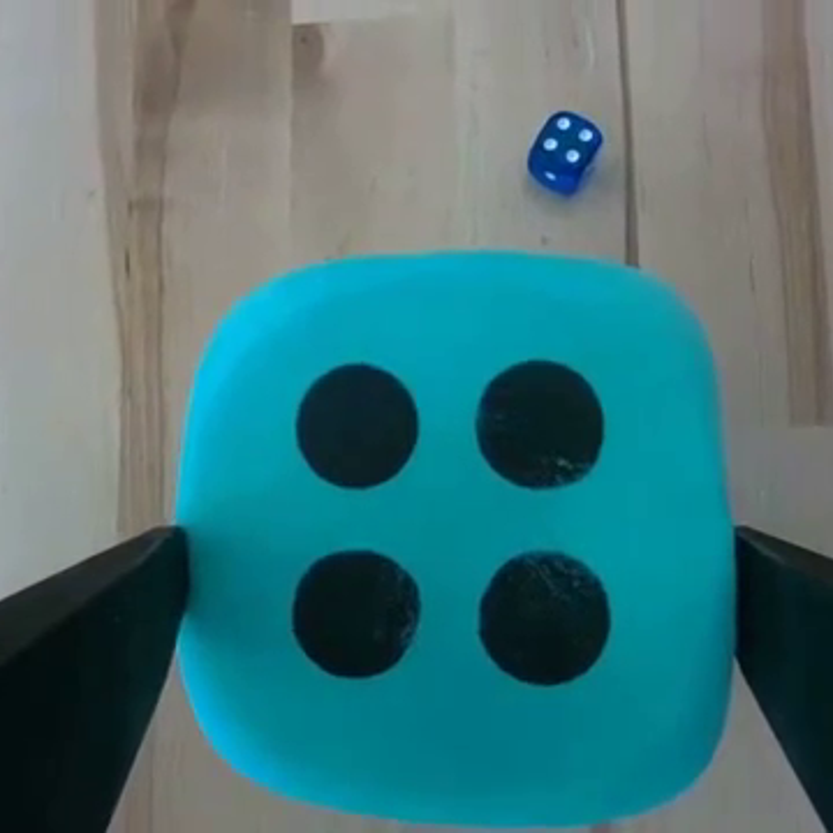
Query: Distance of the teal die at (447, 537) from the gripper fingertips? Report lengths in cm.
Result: 1.2
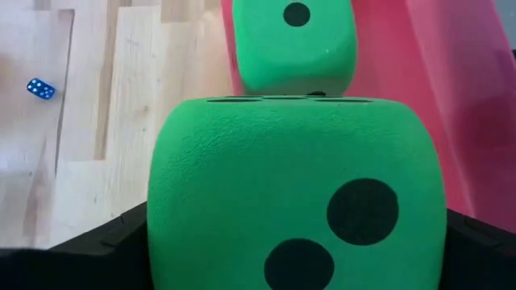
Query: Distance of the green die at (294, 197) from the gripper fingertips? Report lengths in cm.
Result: 4.7
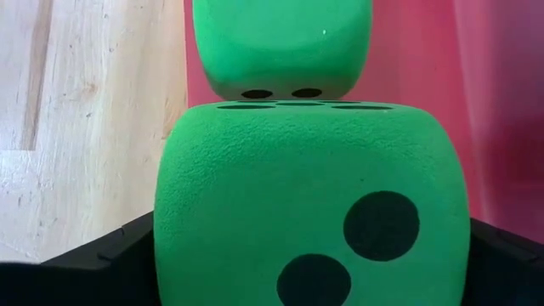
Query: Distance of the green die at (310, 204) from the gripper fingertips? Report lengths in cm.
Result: 4.8
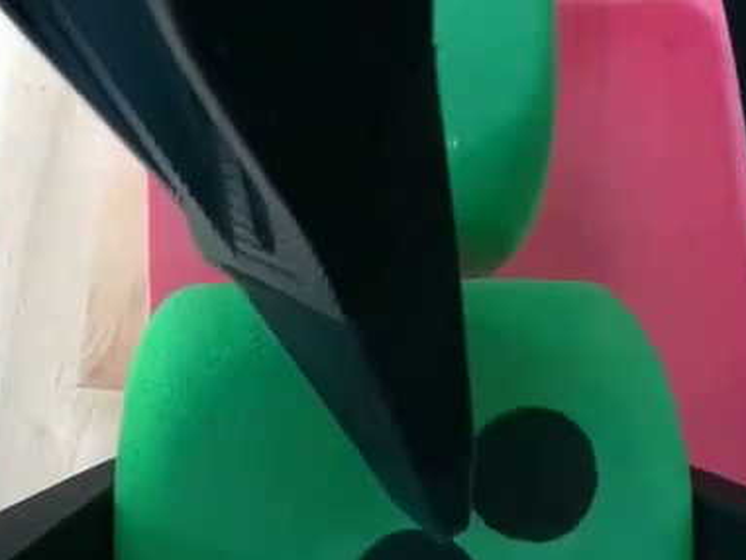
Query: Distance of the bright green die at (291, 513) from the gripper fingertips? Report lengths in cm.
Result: 3.6
